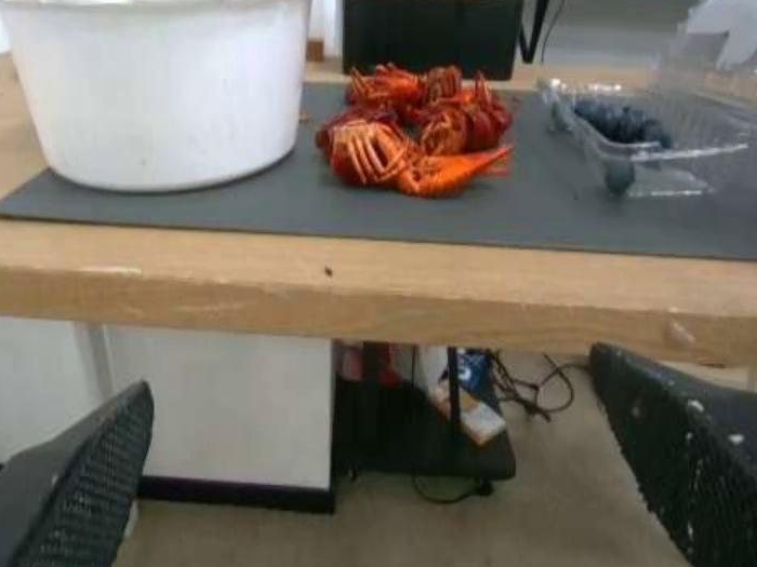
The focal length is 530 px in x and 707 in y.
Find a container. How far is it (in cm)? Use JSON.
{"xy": [160, 77], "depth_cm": 31.2}
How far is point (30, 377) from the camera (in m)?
1.188
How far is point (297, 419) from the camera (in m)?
1.149
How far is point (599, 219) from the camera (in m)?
0.331
